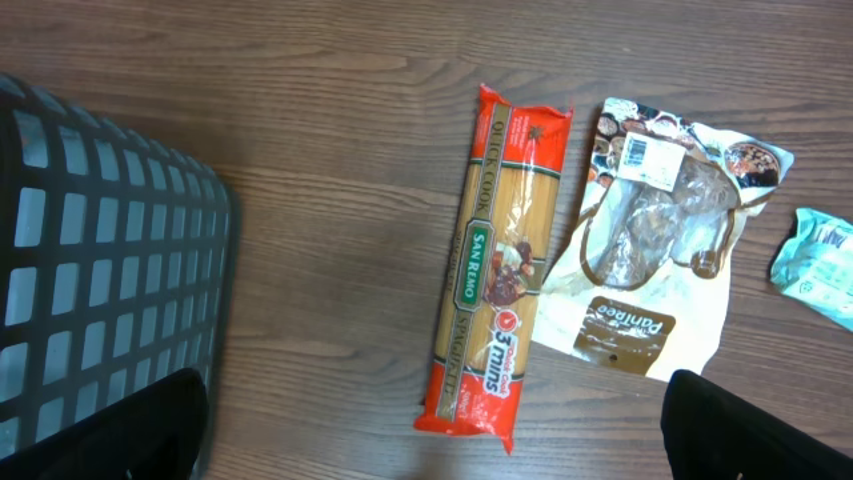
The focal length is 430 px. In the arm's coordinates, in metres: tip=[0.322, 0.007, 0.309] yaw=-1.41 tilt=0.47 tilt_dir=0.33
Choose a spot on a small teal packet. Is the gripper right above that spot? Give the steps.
Small teal packet: pixel (813, 266)
Going straight down, the gripper lands at: (455, 280)
Error right in the picture ≈ 0.308 m
Error up in the picture ≈ 0.016 m
Picture right, in the arm's axes = (cos(yaw), sin(yaw)) = (cos(-1.41), sin(-1.41)) = (0.160, -0.987)
Picture up, in the arm's axes = (-sin(yaw), cos(yaw)) = (0.987, 0.160)
Move = error right · picture right + error up · picture up = 0.308 · (0.160, -0.987) + 0.016 · (0.987, 0.160) = (0.065, -0.301) m
Goal = tip + move = (0.322, 0.007) + (0.065, -0.301) = (0.387, -0.294) m
Distance to move = √(0.065² + (-0.301)²) = 0.308 m
Lined up (within 0.02 m)? 0.308 ≥ 0.02, so no
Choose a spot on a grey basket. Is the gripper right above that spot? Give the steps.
Grey basket: pixel (120, 208)
Going straight down, the gripper lands at: (455, 280)
Error right in the picture ≈ -0.190 m
Error up in the picture ≈ 0.052 m
Picture right, in the arm's axes = (cos(yaw), sin(yaw)) = (cos(-1.41), sin(-1.41)) = (0.160, -0.987)
Picture up, in the arm's axes = (-sin(yaw), cos(yaw)) = (0.987, 0.160)
Move = error right · picture right + error up · picture up = -0.190 · (0.160, -0.987) + 0.052 · (0.987, 0.160) = (0.021, 0.196) m
Goal = tip + move = (0.322, 0.007) + (0.021, 0.196) = (0.343, 0.203) m
Distance to move = √(0.021² + 0.196²) = 0.197 m
Lined up (within 0.02 m)? 0.197 ≥ 0.02, so no
